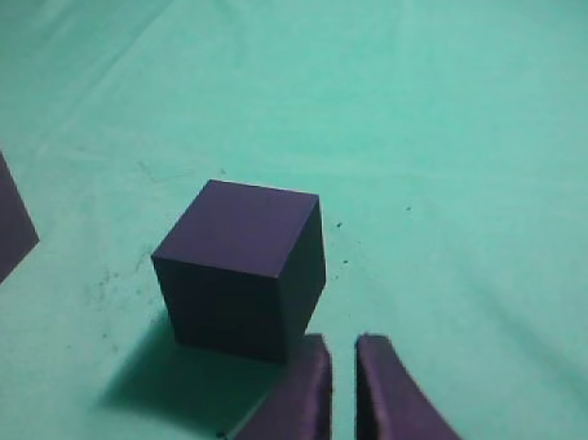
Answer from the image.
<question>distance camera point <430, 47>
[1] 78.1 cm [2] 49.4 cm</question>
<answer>[2]</answer>
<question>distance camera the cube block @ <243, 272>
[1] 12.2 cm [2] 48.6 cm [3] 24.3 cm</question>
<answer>[3]</answer>
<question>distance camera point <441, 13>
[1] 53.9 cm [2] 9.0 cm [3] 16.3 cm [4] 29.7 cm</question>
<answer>[1]</answer>
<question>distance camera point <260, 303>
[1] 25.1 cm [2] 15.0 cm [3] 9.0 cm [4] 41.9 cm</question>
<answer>[1]</answer>
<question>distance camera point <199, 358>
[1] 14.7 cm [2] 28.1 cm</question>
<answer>[2]</answer>
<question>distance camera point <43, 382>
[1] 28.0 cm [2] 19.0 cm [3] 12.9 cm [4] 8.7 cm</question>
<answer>[1]</answer>
